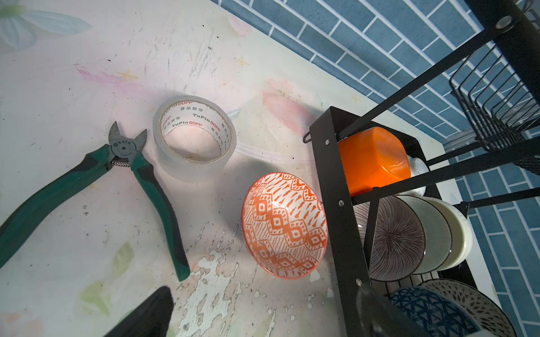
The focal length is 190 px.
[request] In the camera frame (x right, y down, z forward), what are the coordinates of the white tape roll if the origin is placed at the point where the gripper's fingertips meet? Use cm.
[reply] [-9.7, -13.9, 14.9]
